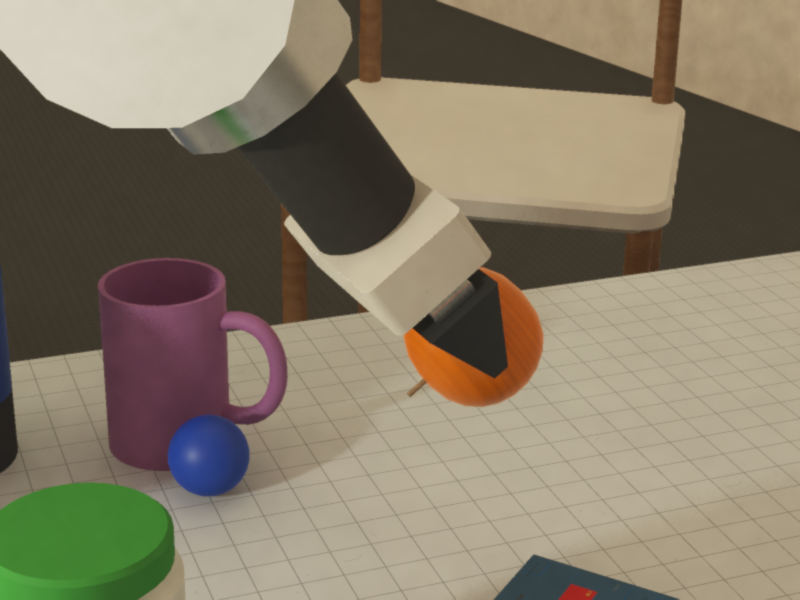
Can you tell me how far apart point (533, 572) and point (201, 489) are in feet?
0.627

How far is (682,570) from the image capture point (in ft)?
2.558

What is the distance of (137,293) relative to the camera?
88.2 cm

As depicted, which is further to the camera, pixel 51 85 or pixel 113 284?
pixel 113 284

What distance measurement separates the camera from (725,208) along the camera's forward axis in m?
2.971

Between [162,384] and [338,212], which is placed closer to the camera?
[338,212]

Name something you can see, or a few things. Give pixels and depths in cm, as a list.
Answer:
- mug (173, 355): 83.3 cm

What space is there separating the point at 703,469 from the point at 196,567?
28.5 centimetres

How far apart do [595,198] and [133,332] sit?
92.8cm

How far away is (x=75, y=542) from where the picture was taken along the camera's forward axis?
554 millimetres

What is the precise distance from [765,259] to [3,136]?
2.430 metres

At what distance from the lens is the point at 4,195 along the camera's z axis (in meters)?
2.978

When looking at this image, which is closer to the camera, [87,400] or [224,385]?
[224,385]

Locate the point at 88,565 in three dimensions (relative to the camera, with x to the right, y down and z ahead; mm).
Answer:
(-106, 91, 541)

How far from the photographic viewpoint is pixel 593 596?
2.324ft

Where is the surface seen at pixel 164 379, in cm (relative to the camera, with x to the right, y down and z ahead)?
(-12.4, 4.2, 83.8)

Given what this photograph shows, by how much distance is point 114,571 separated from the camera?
1.766 feet

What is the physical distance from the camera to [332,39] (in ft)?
1.966
